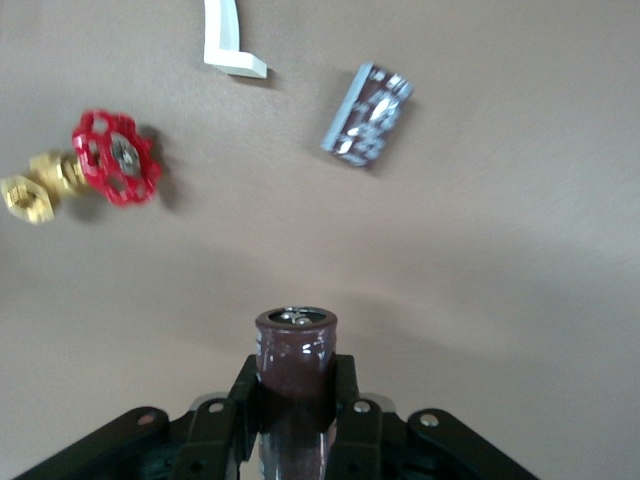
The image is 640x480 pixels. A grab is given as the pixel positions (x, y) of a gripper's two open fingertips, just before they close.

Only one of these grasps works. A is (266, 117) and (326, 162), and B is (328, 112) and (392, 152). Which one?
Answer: B

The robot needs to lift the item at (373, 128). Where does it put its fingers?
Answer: [[324, 99], [406, 143]]

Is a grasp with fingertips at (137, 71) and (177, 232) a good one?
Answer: No

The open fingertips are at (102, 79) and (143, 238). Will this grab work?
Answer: Yes

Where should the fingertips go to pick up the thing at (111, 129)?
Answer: [[115, 95], [139, 222]]

